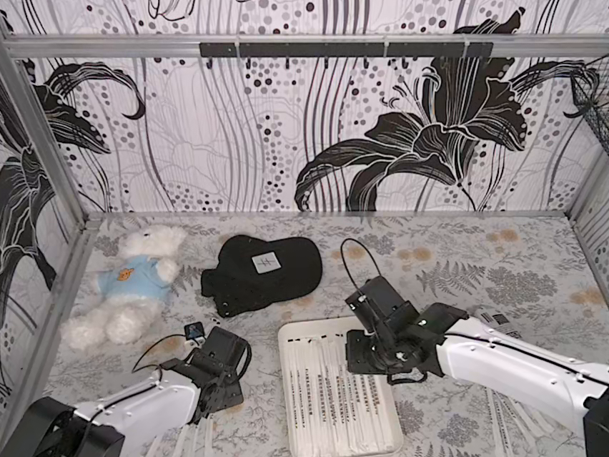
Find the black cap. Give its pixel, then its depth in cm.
(249, 272), 108.7 cm
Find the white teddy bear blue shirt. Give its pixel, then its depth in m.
(134, 288), 1.018 m
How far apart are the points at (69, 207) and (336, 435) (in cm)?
80.7
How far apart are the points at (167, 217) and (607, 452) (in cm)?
102.5
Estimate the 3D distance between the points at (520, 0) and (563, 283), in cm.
57.0
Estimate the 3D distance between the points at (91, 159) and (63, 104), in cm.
14.7
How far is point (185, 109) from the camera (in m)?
1.069
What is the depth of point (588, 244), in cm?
123.9
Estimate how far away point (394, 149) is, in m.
1.141
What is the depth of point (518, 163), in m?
1.182
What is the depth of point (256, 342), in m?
1.020
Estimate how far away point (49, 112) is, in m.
1.062
